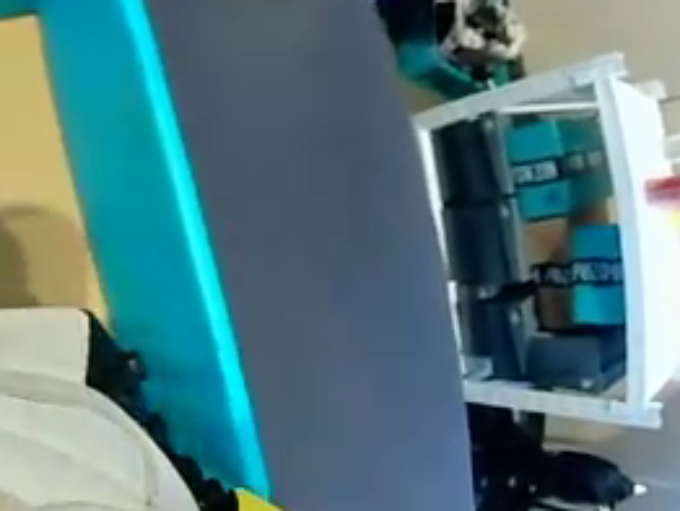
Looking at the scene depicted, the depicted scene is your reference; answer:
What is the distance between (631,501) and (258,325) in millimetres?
1675

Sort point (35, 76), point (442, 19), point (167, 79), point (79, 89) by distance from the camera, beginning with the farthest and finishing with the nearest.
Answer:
point (442, 19) → point (167, 79) → point (35, 76) → point (79, 89)

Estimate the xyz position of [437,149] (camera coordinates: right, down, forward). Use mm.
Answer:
(279, -293, 1496)

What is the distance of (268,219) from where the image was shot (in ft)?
1.313

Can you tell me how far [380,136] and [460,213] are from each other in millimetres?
1028

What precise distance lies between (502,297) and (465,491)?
2.996 feet

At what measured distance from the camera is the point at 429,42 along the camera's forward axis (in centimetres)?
154.8

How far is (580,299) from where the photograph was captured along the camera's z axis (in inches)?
48.16

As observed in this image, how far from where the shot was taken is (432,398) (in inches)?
19.81

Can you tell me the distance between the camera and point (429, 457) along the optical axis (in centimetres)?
49.9

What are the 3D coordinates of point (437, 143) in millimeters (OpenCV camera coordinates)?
(280, -307, 1494)

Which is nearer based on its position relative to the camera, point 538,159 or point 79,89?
point 79,89

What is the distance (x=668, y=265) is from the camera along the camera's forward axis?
3.958ft

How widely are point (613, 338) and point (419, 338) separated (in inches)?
37.61

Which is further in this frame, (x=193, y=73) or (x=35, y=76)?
(x=193, y=73)

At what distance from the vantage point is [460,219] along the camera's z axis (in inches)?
57.97

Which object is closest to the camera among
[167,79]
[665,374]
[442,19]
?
[167,79]

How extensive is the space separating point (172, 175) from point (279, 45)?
0.261m

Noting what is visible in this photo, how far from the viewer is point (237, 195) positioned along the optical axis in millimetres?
386

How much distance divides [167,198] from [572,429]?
1.876 meters

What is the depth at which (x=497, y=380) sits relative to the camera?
1434mm

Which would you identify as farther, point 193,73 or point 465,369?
point 465,369

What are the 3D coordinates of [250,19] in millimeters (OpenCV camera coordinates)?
(-63, -191, 408)
